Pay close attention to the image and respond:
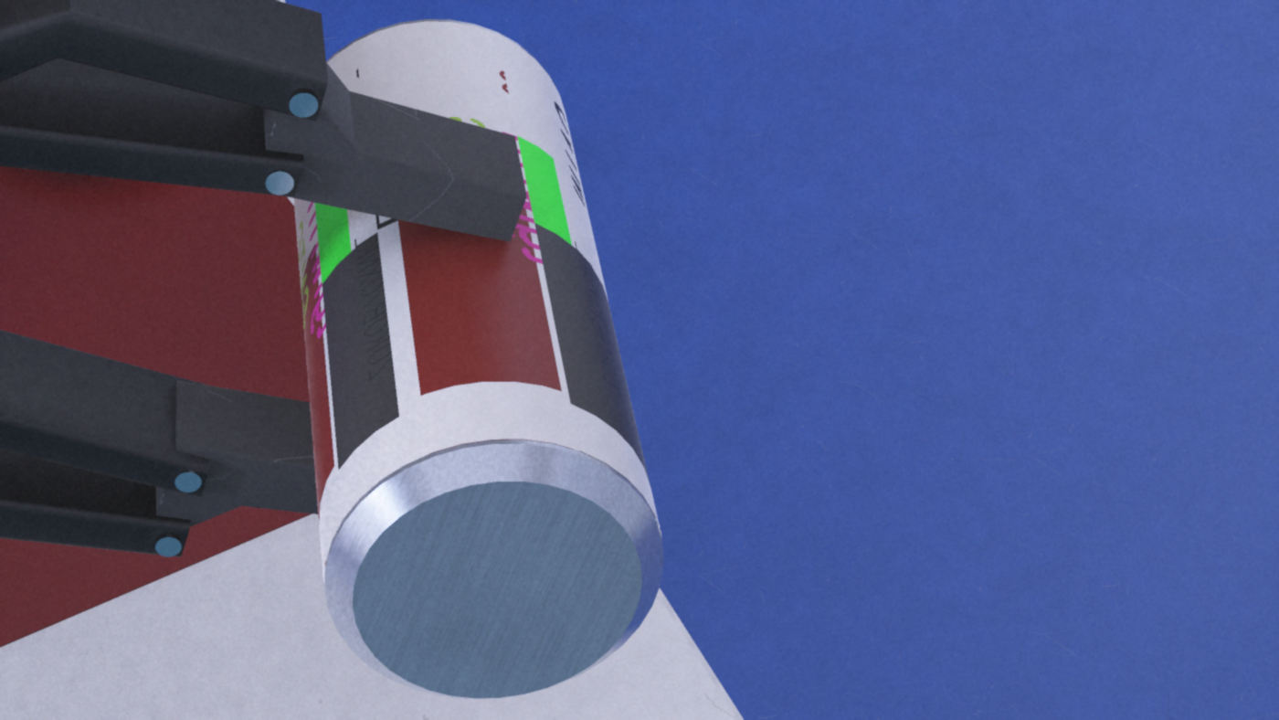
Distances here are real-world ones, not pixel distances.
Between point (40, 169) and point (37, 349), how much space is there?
0.055m

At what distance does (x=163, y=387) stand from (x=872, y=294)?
120.1 cm

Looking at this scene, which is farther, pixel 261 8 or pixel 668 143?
pixel 668 143

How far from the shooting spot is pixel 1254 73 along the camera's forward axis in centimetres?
181.9

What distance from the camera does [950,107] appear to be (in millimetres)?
1790

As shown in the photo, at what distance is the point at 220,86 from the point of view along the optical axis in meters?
0.425

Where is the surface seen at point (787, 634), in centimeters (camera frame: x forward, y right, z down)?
(146.9, 7.9, 14.8)

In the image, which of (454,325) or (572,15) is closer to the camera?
(454,325)

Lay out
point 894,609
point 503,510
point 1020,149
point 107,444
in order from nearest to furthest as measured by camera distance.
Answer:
1. point 503,510
2. point 107,444
3. point 894,609
4. point 1020,149

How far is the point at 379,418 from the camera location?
0.422 m

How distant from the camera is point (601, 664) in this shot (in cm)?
55.0

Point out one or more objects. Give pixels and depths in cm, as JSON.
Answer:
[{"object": "can", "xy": [472, 403], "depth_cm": 41.7}]

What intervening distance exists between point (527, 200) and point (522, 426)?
0.214ft

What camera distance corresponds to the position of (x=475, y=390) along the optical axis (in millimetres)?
420

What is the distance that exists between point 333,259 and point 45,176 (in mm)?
214

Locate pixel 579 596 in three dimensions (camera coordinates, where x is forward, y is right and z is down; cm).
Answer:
(42.5, -0.9, 3.7)

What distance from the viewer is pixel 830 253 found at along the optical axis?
5.536ft

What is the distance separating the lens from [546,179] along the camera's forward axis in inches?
18.81
